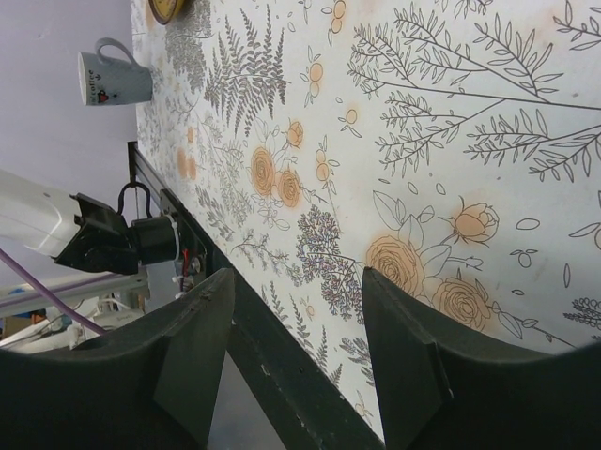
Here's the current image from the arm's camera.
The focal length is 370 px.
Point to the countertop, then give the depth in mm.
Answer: (451, 140), 158 mm
